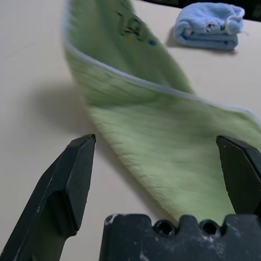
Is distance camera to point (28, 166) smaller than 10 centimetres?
no
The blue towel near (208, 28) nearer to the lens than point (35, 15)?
yes
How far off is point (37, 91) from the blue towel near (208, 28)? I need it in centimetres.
~37.0 centimetres
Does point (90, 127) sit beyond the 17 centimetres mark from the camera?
yes
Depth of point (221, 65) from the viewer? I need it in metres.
~0.421 metres
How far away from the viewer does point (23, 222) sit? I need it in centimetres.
~6.6 centimetres
